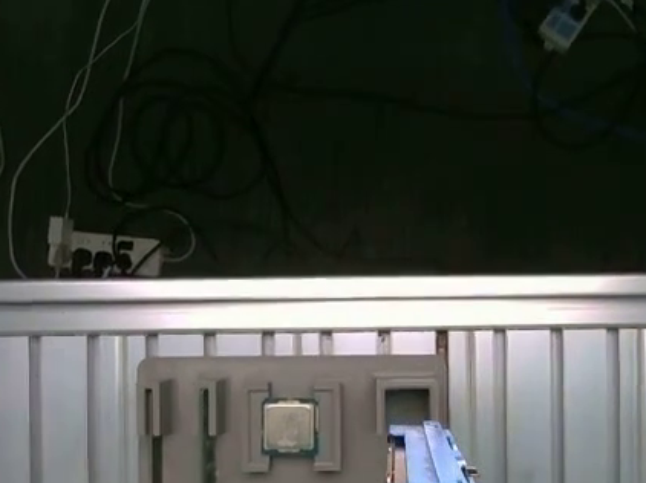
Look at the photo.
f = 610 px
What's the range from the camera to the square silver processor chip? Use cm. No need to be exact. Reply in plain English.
The square silver processor chip sits about 40 cm away.
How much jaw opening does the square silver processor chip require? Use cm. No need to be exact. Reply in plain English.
Around 3 cm across.
